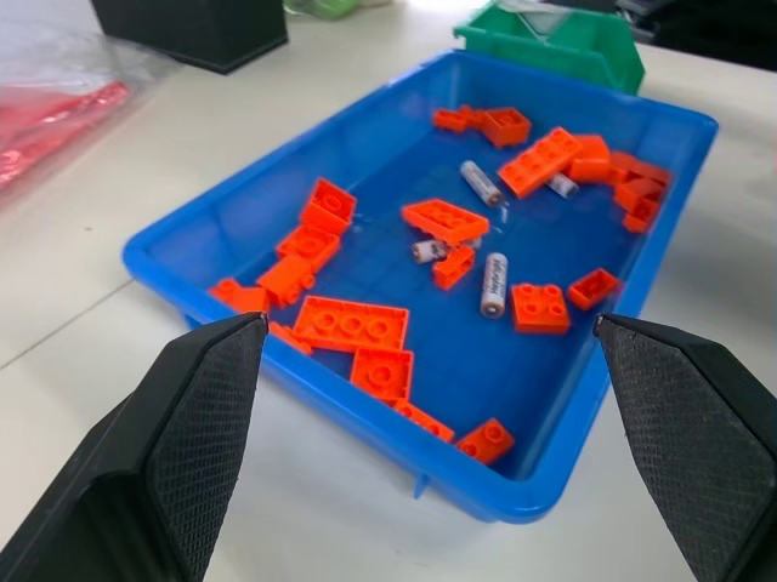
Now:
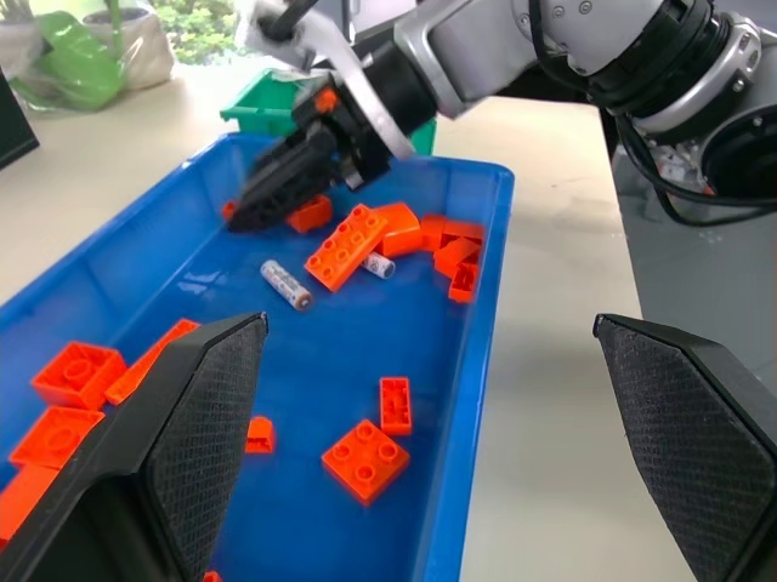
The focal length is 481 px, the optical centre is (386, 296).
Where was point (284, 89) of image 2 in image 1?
[509, 18]
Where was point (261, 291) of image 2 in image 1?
[458, 185]
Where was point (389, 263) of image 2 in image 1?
[573, 185]
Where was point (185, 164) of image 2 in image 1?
[418, 67]
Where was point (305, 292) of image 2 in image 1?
[497, 191]
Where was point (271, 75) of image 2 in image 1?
[498, 5]
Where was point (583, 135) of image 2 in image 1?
out of view
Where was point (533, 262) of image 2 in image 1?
[712, 216]
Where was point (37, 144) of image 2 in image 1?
[287, 41]
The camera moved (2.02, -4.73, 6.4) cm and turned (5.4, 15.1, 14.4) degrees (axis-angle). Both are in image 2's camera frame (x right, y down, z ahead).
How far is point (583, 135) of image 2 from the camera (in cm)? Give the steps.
In image 1: out of view, so can't triangulate
Depth ≈ 54.1 cm
